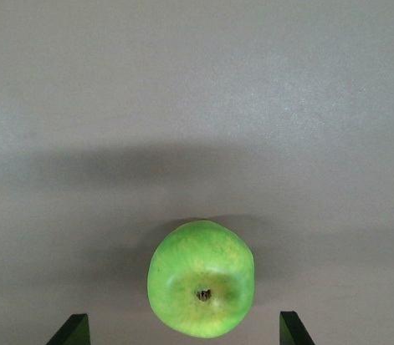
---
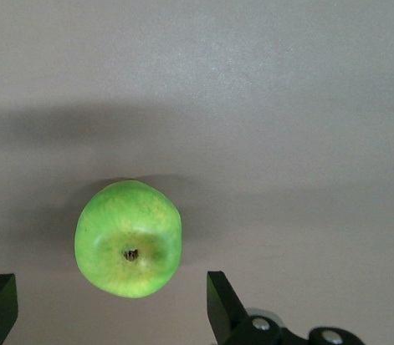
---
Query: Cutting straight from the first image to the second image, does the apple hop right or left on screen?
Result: Left.
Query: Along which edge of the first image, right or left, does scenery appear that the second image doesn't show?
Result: Left.
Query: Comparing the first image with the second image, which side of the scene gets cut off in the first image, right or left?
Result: Right.
